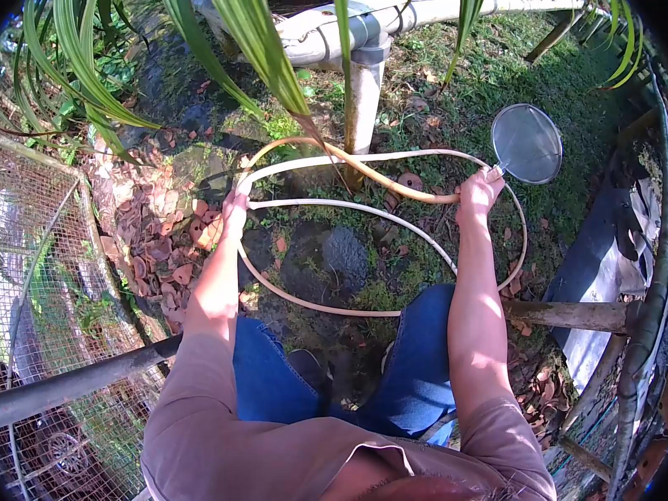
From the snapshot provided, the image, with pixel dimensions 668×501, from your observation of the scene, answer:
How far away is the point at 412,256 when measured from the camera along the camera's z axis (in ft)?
2.533

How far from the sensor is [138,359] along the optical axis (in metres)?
0.460

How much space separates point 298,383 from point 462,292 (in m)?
0.341

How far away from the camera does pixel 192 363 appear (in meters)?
0.245

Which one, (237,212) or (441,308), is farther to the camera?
(237,212)

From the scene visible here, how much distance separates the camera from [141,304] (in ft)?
2.587

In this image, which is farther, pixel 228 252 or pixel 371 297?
pixel 371 297

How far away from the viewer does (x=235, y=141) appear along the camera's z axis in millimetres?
809

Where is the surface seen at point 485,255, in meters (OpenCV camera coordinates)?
(0.240, 0.007, 0.356)

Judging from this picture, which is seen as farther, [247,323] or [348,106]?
[247,323]

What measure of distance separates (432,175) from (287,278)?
1.935 ft

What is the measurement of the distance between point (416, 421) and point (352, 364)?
0.362 meters

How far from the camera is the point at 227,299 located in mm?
412

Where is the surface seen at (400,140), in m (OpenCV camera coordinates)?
(0.236, -0.386, 0.824)

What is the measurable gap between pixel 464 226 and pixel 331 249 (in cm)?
42.9

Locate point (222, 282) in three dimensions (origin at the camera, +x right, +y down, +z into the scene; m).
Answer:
(-0.202, 0.058, 0.432)

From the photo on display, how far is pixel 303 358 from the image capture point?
0.723m

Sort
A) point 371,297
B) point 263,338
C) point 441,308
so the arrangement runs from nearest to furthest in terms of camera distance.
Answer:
point 441,308 < point 263,338 < point 371,297

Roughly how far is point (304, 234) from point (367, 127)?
388 mm

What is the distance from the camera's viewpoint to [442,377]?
1.198 ft

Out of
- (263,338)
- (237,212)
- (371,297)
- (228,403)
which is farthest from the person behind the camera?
(371,297)

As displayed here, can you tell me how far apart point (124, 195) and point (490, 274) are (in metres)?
1.209

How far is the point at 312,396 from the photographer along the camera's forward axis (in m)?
0.458
